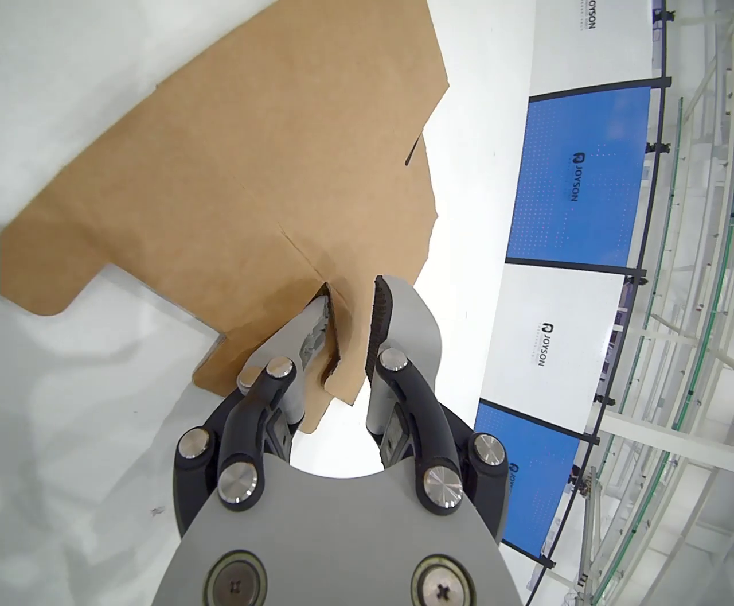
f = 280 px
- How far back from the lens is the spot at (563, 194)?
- It's roughly 217.9 cm from the lens.
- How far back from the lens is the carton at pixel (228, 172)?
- It's roughly 9.7 cm from the lens.
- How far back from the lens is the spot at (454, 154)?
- It's roughly 23.5 cm from the lens.
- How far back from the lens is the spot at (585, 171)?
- It's roughly 205.5 cm from the lens.
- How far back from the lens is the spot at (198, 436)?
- It's roughly 7.2 cm from the lens.
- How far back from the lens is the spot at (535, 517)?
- It's roughly 249.1 cm from the lens.
